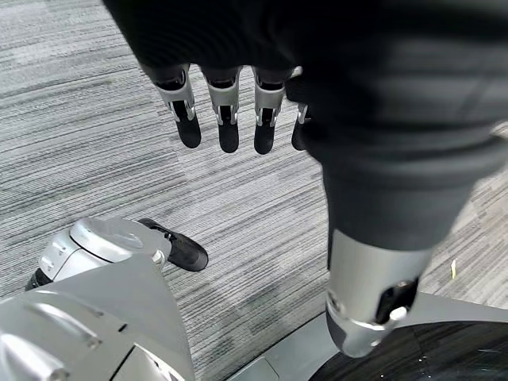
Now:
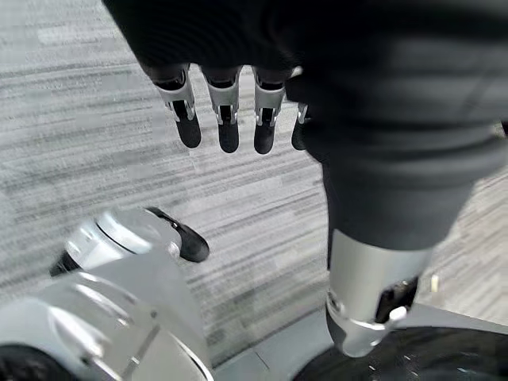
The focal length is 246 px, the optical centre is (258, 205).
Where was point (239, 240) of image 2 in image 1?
[239, 244]
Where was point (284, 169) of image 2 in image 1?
[280, 165]
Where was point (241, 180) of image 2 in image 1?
[235, 181]
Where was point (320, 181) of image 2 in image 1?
[318, 176]
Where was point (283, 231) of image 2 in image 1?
[285, 230]
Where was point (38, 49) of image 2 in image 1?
[15, 70]
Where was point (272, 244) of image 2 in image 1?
[274, 245]
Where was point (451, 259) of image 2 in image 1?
[469, 242]
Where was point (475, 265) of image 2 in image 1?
[495, 246]
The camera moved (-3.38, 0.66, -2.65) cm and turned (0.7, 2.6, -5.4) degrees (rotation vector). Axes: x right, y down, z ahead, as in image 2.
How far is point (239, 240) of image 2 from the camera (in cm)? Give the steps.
Same point in image 1: (239, 244)
Lens distortion: small
With the camera's turn undone = (239, 244) rotated by (-0.7, -2.6, 5.4) degrees = (224, 245)
Shift in x = 224 − 239 = -15 px
Pixels from centre = 224 − 258 = -34 px
Depth = (focal length × move right − pixels from centre × move ahead) / shift = (246 × (-3.38) − (-34) × (-2.65)) / (-15) = (-831.48 − 90.1) / (-15) = -921.58 / (-15) = 61.4 cm
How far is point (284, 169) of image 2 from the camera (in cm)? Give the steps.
Same point in image 1: (280, 165)
Lens distortion: small
With the camera's turn undone = (280, 165) rotated by (-0.7, -2.6, 5.4) degrees = (272, 170)
Shift in x = 272 − 284 = -12 px
Pixels from centre = 272 − 258 = 14 px
Depth = (focal length × move right − pixels from centre × move ahead) / shift = (246 × (-3.38) − 14 × (-2.65)) / (-12) = (-831.48 − (-37.1)) / (-12) = -794.38 / (-12) = 66.2 cm
